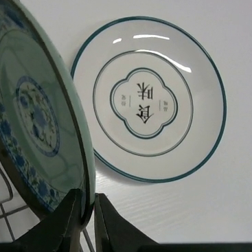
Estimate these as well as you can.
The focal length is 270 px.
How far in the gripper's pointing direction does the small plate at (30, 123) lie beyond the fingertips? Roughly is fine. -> 0.06 m
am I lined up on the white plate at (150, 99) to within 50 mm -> no
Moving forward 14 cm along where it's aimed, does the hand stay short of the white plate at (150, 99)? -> yes
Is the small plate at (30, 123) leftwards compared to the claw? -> yes
